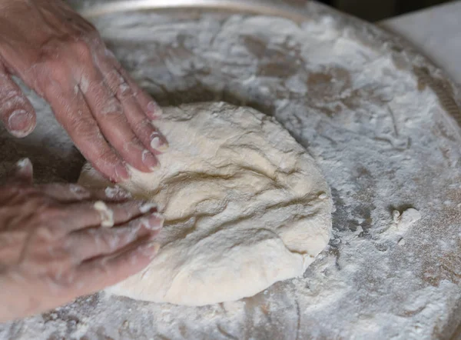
Q: Width of the raw dough at pixel (227, 207) please.
A: 182 millimeters
Q: Camera-to-raw dough at pixel (227, 207) range?
A: 519 millimeters
